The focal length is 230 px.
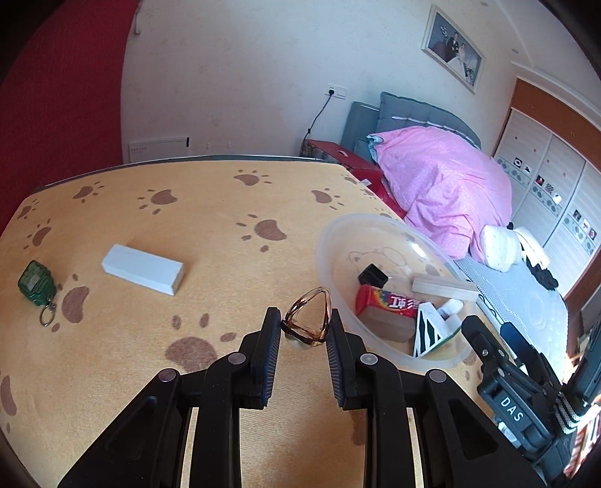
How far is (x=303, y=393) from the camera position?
0.518ft

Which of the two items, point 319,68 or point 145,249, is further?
point 319,68

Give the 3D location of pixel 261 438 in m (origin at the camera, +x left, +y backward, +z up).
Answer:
(0.028, -0.125, -0.130)

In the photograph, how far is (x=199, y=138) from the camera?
1228 millimetres

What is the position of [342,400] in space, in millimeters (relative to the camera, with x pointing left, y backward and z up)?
(-14, -64, -47)

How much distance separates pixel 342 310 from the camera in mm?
183

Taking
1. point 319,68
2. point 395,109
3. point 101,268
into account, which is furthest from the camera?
point 395,109

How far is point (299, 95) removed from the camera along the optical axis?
1269 mm

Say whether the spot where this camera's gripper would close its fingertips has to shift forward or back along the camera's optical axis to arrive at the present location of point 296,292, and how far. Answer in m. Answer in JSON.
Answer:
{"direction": "forward", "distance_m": 0.099}

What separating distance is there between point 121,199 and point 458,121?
257.7cm

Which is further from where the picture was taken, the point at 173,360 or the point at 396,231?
the point at 396,231

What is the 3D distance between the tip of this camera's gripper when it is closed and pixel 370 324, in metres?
0.10

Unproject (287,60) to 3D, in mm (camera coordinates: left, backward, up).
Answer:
(84, -1068, 1221)

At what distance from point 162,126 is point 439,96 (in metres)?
2.38

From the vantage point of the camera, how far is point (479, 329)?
0.424 feet

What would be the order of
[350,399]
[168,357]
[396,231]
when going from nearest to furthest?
1. [350,399]
2. [168,357]
3. [396,231]

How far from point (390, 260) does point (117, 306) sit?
0.33 meters

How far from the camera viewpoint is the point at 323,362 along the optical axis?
0.18 m

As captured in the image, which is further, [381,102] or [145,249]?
[381,102]

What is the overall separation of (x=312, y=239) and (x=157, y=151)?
4.611ft

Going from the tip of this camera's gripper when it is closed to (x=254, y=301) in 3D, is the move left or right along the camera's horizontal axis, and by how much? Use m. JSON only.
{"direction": "left", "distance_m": 0.043}

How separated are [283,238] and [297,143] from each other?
4.727 feet

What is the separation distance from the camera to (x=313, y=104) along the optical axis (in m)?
1.34

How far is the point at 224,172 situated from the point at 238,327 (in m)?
0.29

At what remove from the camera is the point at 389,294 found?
0.22 metres

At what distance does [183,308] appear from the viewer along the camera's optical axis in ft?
0.60

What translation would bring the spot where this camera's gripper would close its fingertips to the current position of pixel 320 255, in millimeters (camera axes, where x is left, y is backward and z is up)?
(-20, -99, 34)
